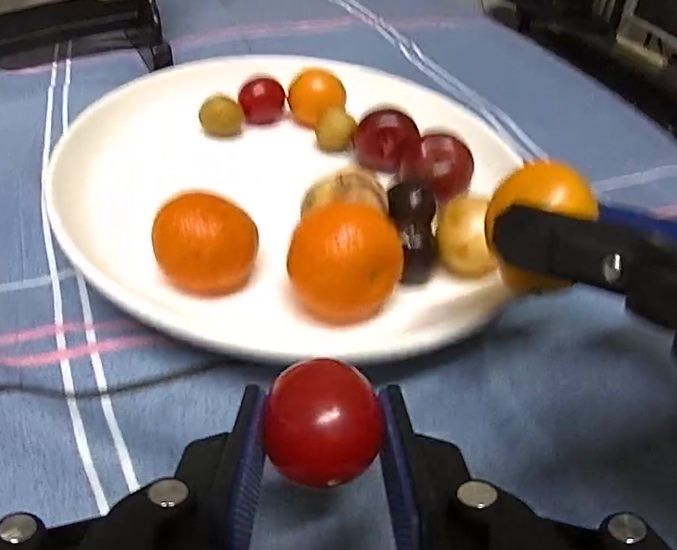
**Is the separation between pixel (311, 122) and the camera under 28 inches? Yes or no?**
Yes.

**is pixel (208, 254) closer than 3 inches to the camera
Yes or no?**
No.

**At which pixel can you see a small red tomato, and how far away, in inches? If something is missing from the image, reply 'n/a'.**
(324, 434), 4 inches

